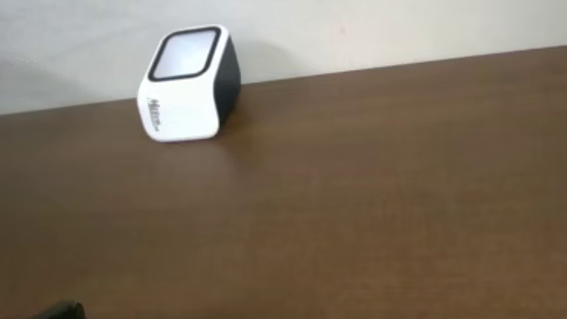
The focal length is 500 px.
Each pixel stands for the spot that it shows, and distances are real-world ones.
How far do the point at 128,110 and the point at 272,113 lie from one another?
0.705 ft

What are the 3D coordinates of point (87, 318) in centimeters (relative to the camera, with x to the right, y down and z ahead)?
(-13.5, 11.0, 35.8)

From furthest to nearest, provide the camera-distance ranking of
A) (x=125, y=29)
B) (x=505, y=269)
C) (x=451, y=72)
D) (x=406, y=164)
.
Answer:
1. (x=125, y=29)
2. (x=451, y=72)
3. (x=406, y=164)
4. (x=505, y=269)

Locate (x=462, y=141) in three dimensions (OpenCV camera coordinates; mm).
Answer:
(161, -16, 432)

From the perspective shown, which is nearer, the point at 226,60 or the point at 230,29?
the point at 226,60

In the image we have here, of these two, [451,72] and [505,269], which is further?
[451,72]

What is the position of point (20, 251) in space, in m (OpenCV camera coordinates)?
(-0.227, 0.079, 0.450)

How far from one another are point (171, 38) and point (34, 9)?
0.213 meters

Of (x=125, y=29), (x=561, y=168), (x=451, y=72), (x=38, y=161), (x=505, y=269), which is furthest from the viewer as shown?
(x=125, y=29)

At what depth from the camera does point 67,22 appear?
66.6 cm

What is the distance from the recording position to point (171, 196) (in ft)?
1.534

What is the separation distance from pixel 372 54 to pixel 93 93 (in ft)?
1.302

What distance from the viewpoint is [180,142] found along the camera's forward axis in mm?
556

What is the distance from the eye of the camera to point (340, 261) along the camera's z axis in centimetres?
34.3

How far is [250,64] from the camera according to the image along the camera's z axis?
0.647m

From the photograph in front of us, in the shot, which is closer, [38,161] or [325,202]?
[325,202]

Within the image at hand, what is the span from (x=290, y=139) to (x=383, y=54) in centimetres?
18.5

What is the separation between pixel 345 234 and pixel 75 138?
411 millimetres

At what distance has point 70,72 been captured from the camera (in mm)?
709

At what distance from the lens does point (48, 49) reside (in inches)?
27.42

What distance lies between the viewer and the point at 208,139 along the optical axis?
1.798 feet

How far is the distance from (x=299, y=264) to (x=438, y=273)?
96 millimetres

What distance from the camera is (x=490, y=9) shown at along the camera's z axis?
1.787 feet
